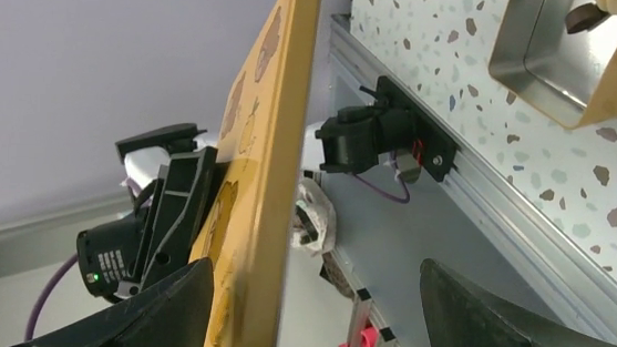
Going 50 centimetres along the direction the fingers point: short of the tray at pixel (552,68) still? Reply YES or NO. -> NO.
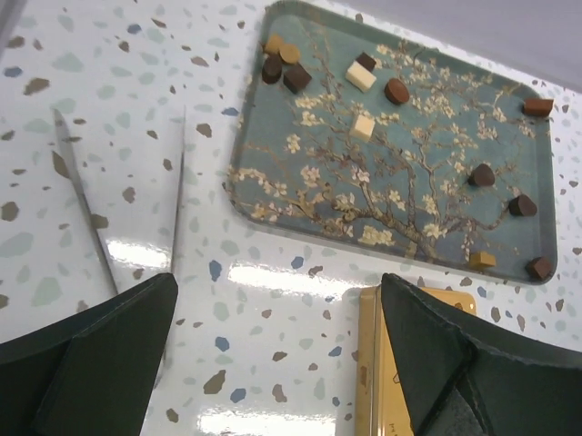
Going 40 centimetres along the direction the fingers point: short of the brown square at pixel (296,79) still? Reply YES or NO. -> NO.
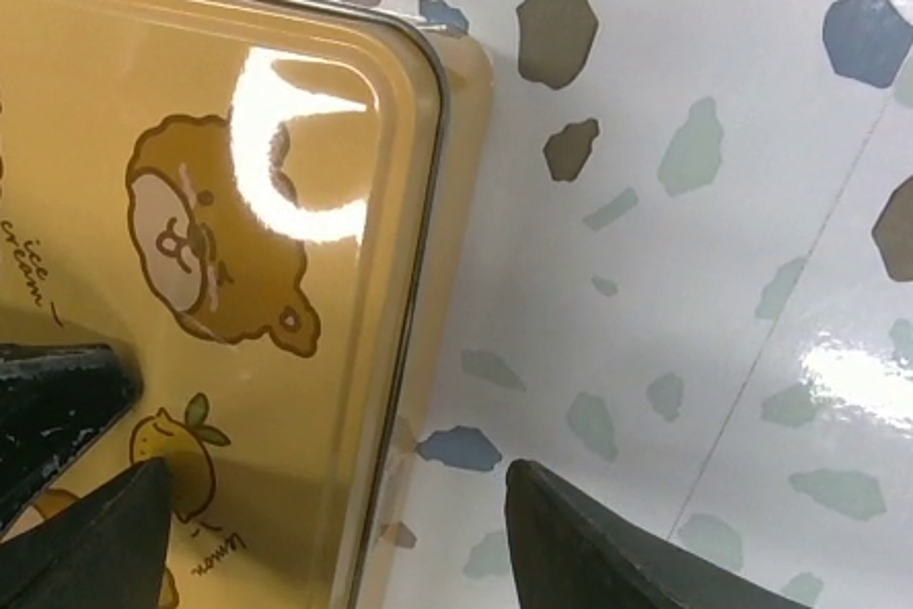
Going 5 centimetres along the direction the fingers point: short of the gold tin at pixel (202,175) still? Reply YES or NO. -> NO.
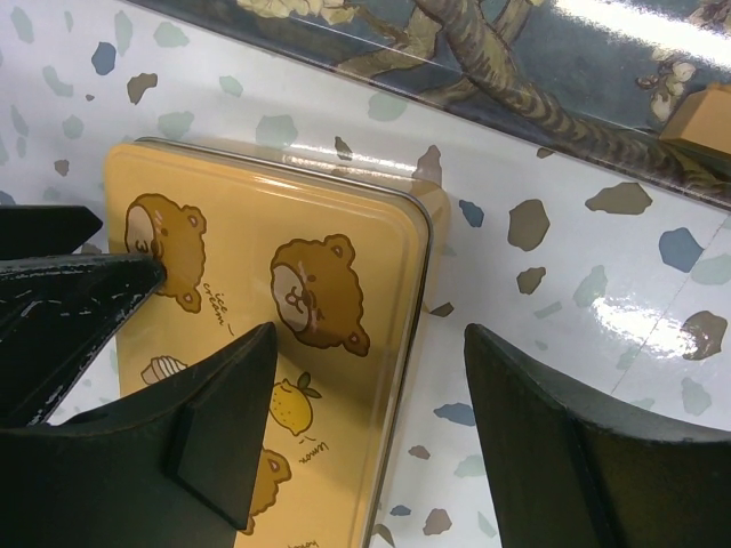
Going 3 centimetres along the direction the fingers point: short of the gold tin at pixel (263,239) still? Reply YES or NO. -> NO.
